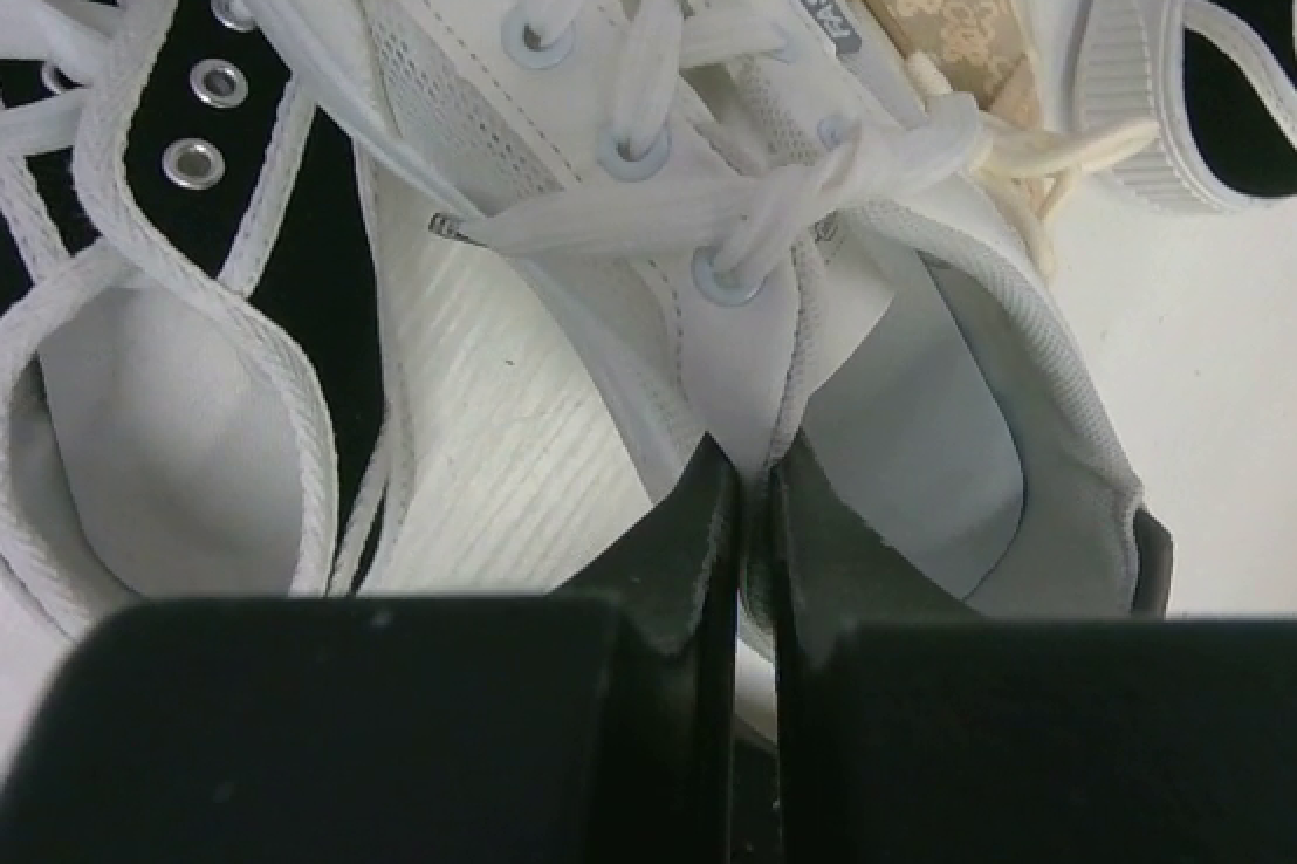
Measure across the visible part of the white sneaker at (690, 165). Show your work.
True span ≈ 6.8 cm
Edges: (537, 290), (858, 28)
Apparent span = √((858 - 537)² + (290 - 28)²) = 414 px
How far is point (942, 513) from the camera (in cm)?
16.9
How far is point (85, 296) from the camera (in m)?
0.15
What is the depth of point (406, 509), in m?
0.25
